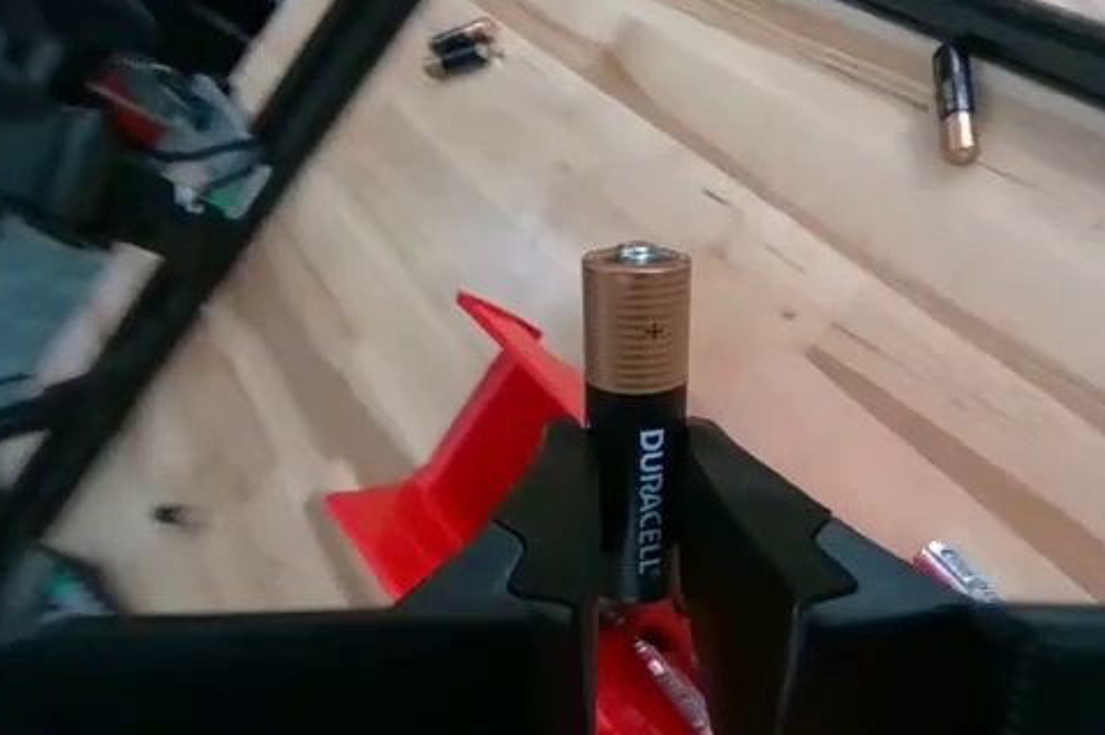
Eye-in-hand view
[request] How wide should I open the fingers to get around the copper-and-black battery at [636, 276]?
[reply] 0.5 inches or so.
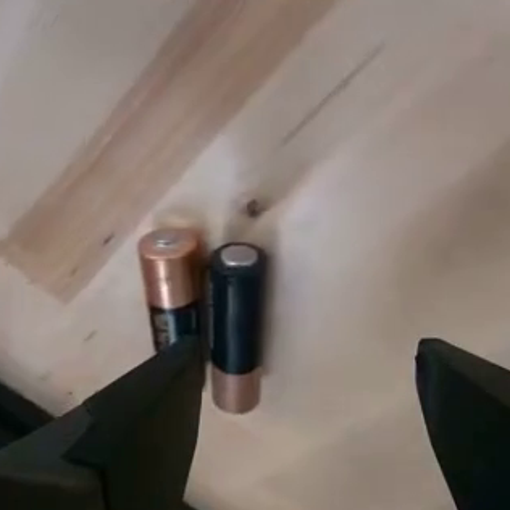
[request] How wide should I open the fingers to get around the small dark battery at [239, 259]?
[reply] 0.5 inches or so.
